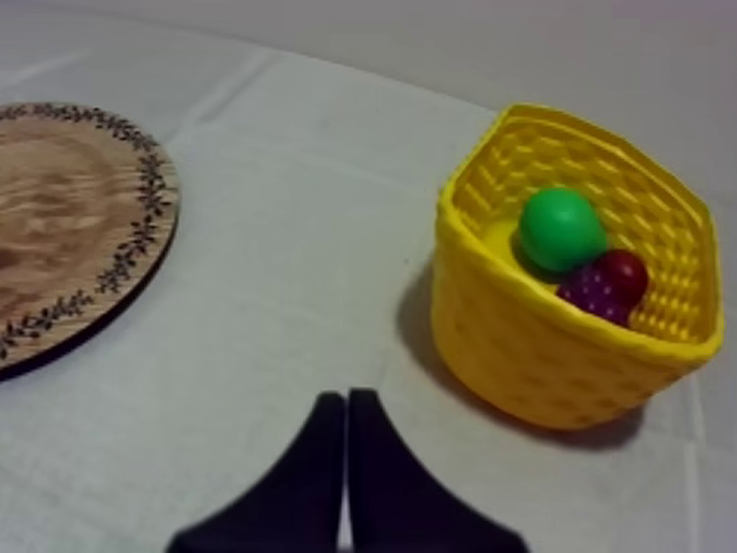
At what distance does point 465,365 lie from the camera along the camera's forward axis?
0.325 m

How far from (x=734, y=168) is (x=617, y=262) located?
0.365 metres

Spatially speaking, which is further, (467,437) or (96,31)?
(96,31)

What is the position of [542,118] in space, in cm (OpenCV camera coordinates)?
(13.0, -11.9, 40.4)

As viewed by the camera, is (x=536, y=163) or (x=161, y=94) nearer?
(x=536, y=163)

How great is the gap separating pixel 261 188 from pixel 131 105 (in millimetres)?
176

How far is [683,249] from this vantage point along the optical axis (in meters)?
0.380

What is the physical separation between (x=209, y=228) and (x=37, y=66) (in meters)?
0.339

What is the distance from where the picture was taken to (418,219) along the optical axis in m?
0.451

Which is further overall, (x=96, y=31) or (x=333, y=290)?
(x=96, y=31)

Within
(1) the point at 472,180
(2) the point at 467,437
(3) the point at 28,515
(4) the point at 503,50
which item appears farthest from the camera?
(4) the point at 503,50

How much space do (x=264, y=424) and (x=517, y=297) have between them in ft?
0.485

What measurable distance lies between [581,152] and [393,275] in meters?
0.177

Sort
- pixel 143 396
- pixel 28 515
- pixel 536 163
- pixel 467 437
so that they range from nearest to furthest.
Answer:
pixel 28 515 < pixel 143 396 < pixel 467 437 < pixel 536 163

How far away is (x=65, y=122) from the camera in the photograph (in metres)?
0.441

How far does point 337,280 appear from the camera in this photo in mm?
385

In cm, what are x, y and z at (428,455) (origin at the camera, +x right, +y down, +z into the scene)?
(3.3, 9.8, 30.4)

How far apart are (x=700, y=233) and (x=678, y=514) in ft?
0.651

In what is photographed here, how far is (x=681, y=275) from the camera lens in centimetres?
36.7

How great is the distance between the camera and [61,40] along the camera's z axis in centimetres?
56.7

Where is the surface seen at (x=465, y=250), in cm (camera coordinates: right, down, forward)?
(4.7, -1.2, 27.5)

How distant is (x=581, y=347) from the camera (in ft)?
0.856

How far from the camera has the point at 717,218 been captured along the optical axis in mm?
584
